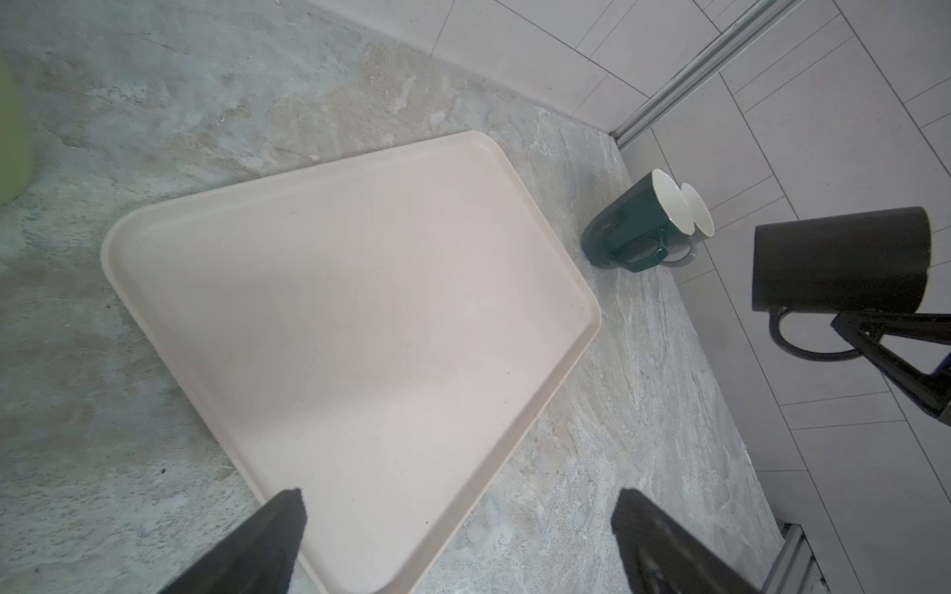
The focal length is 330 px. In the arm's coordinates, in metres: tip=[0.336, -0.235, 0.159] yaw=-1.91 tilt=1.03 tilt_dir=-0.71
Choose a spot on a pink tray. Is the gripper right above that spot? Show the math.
Pink tray: pixel (360, 308)
Where the gripper would land: (330, 502)
Gap right in the picture ≈ 0.002 m
Gap up in the picture ≈ 0.125 m
Picture right, in the arm's axes = (cos(yaw), sin(yaw)) = (cos(-1.91), sin(-1.91)) = (-0.333, -0.943)
Picture up, in the arm's axes = (-sin(yaw), cos(yaw)) = (0.943, -0.333)
Move = gap right * picture right + gap up * picture up = 0.002 * (-0.333, -0.943) + 0.125 * (0.943, -0.333) = (0.117, -0.044) m
New position = tip + move = (0.336, -0.235) + (0.117, -0.044) = (0.453, -0.279) m
Length of the move = sqrt(0.117^2 + (-0.044)^2) = 0.125 m
Lined up (within 0.02 m)? 0.125 >= 0.02, so no
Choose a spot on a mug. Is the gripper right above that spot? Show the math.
Mug: pixel (838, 260)
Where the gripper would land: (330, 502)
Gap right in the picture ≈ 0.310 m
Gap up in the picture ≈ 0.154 m
Picture right, in the arm's axes = (cos(yaw), sin(yaw)) = (cos(-1.91), sin(-1.91)) = (-0.333, -0.943)
Picture up, in the arm's axes = (-sin(yaw), cos(yaw)) = (0.943, -0.333)
Move = gap right * picture right + gap up * picture up = 0.310 * (-0.333, -0.943) + 0.154 * (0.943, -0.333) = (0.042, -0.344) m
New position = tip + move = (0.336, -0.235) + (0.042, -0.344) = (0.378, -0.579) m
Length of the move = sqrt(0.042^2 + (-0.344)^2) = 0.347 m
Lined up (within 0.02 m)? 0.347 >= 0.02, so no
